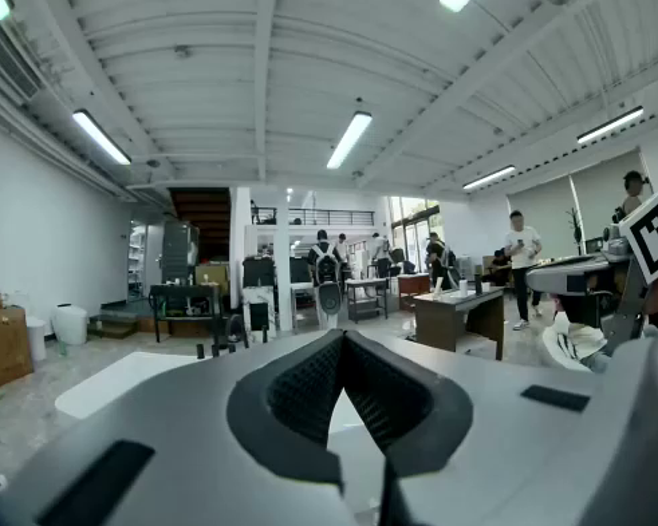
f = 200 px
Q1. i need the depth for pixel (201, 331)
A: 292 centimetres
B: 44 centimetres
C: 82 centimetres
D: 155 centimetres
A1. A

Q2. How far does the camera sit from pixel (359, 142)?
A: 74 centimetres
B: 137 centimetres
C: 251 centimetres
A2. C

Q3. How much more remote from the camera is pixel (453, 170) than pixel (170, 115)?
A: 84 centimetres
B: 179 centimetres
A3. B

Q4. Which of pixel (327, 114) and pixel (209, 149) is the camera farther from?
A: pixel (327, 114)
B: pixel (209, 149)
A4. B

